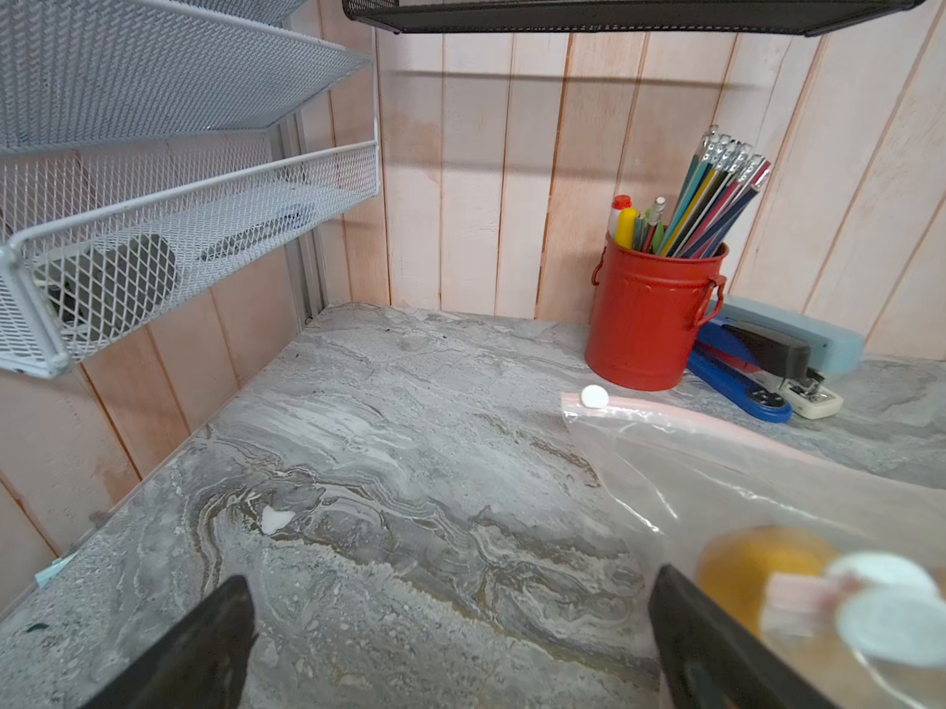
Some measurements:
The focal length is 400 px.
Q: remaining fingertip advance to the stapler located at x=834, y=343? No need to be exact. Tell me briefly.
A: 212 mm from the fingertips.
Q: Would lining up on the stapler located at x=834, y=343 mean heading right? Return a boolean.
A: true
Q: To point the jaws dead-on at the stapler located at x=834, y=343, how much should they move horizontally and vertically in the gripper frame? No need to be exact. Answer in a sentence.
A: You'd move 289 mm right and 39 mm down.
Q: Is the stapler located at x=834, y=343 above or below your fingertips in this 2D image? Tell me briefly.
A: In the 2D image, the stapler located at x=834, y=343 is above the fingertips.
